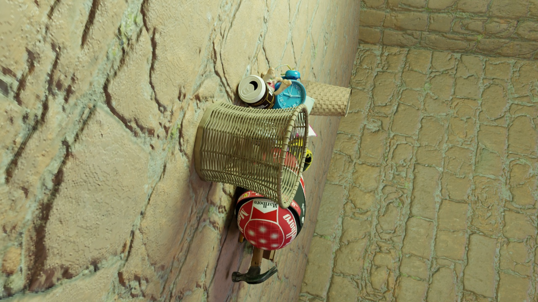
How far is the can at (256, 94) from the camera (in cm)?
100.2
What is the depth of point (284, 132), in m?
1.285
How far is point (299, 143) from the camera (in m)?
1.496
